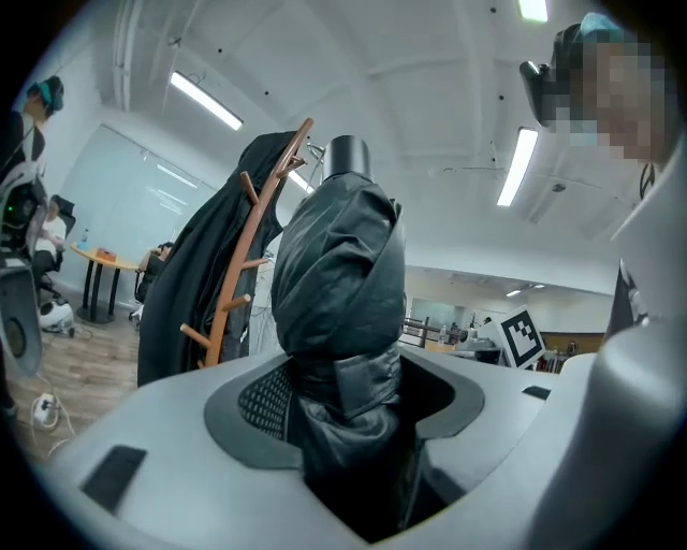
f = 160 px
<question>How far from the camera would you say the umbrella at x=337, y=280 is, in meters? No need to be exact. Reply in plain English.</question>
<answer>The umbrella at x=337, y=280 appears at a camera distance of 0.08 m.</answer>
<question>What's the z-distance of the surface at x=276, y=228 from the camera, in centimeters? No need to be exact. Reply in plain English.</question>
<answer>In this image, the depth of the surface at x=276, y=228 is roughly 54 cm.</answer>
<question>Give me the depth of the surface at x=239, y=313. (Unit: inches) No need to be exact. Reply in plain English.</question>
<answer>Relative to the camera, the surface at x=239, y=313 sits at a depth of 16 in.</answer>
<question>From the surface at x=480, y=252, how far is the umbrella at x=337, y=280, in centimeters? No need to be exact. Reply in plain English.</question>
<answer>distance from the surface at x=480, y=252 to the umbrella at x=337, y=280 is roughly 386 cm</answer>
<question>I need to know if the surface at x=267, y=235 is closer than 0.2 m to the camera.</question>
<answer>no</answer>
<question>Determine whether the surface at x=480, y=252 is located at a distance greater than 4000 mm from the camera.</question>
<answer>no</answer>
